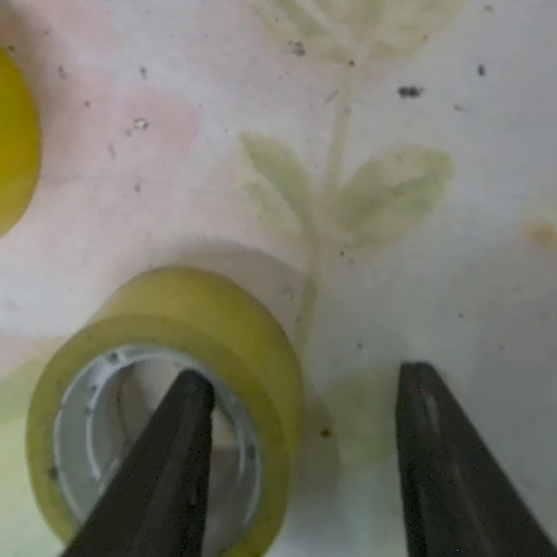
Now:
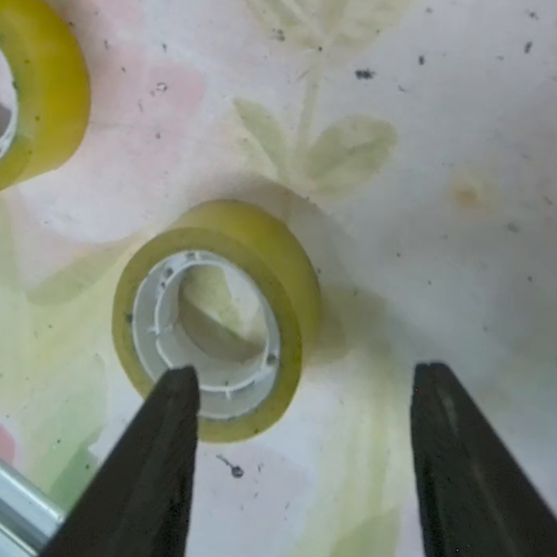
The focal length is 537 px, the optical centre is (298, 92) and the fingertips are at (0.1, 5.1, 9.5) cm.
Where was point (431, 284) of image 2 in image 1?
[504, 348]
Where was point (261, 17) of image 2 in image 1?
[273, 27]
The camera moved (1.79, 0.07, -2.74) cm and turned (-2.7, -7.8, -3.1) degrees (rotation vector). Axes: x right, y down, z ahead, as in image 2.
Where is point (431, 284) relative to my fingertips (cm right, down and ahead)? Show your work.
In image 1: (504, 348)
Lens distortion: small
Corrected for the turn = (504, 348) rotated by (2.7, 7.8, 3.1) degrees = (573, 345)
Parallax in x = 573 − 431 = 142 px
Pixels from centre = 573 − 298 = 275 px
Depth = (focal length × move right − pixels from centre × move ahead) ÷ parallax = (537 × 1.79 − 275 × (-2.74)) ÷ 142 = (961.23 − (-753.5)) ÷ 142 = 1714.73 ÷ 142 = 12.1 cm
Right of the camera ≈ 3.0 cm
Down from the camera ≈ 4.0 cm
From the fingertips = (right, down, depth) − fingertips = (3.0, 4.0, 12.1) − (0.1, 5.1, 9.5) = (2.9, -1.1, 2.6) cm
Between the fingers? no
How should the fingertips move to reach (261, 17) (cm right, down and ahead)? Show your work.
In image 1: (273, 27)
Lens distortion: small
Corrected for the turn = (273, 27) rotated by (2.7, 7.8, 3.1) degrees = (351, 2)
Parallax in x = 351 − 261 = 90 px
Pixels from centre = 351 − 298 = 53 px
Depth = (focal length × move right − pixels from centre × move ahead) ÷ parallax = (537 × 1.79 − 53 × (-2.74)) ÷ 90 = (961.23 − (-145.22)) ÷ 90 = 1106.45 ÷ 90 = 12.3 cm
Right of the camera = (x − centre x) × depth ÷ focal length = (261 − 298) × 12.3 ÷ 537 = -0.8 cm
Down from the camera = (y − centre y) × depth ÷ focal length = (17 − 92) × 12.3 ÷ 537 = -1.7 cm
From the fingertips = (right, down, depth) − fingertips = (-0.8, -1.7, 12.3) − (0.1, 5.1, 9.5) = (-0.9, -6.8, 2.8) cm
Between the fingers? no
